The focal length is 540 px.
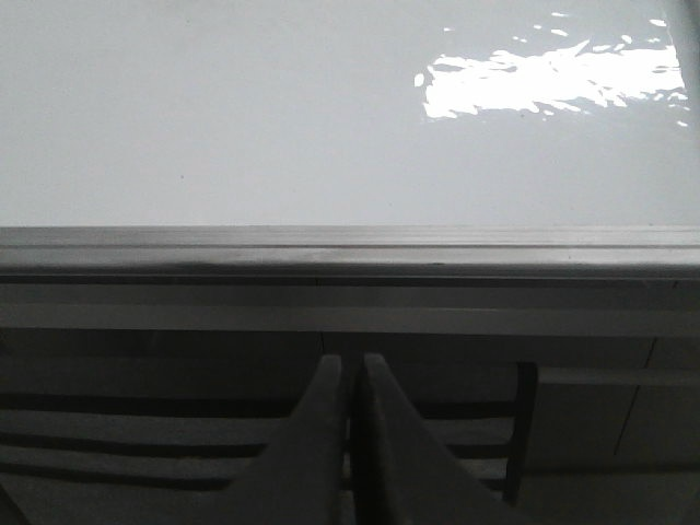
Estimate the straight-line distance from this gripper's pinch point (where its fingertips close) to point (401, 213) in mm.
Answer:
139

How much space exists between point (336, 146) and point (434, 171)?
0.048m

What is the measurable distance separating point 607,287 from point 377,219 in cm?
10.4

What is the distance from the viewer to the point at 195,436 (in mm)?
396

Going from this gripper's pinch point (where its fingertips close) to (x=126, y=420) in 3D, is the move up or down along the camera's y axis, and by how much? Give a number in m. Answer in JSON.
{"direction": "down", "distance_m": 0.095}

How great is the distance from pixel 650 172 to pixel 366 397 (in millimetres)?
200

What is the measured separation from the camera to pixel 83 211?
0.846 feet

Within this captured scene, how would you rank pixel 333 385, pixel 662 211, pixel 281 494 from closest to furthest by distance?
1. pixel 281 494
2. pixel 333 385
3. pixel 662 211

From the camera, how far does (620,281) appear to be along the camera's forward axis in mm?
231

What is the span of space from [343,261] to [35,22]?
0.204 metres

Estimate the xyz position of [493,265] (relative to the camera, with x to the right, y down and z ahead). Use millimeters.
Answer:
(61, 10, 231)

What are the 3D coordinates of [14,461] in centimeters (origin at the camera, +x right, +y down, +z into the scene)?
(-26.7, 17.5, 43.2)

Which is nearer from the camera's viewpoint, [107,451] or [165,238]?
[165,238]

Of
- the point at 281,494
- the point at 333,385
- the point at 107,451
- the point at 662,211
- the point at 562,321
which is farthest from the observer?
the point at 107,451

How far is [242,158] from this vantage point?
258 millimetres

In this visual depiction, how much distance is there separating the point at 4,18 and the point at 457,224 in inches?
10.03

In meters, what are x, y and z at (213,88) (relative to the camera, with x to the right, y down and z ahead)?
(-0.067, -0.075, 0.265)

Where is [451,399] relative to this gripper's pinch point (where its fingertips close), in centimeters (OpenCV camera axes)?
(6.6, 7.1, 23.6)

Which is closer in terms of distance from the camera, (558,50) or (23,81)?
(558,50)

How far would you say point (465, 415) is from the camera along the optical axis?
1.186 ft

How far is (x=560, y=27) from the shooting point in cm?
25.3

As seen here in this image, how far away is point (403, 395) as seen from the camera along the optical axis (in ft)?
0.316

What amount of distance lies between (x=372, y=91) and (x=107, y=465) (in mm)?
360

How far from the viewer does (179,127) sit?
263mm

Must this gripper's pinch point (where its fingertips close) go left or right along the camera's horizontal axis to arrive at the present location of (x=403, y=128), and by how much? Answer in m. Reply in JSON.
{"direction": "right", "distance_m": 0.025}

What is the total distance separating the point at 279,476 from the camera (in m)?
0.071

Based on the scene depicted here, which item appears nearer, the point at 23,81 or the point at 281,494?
the point at 281,494
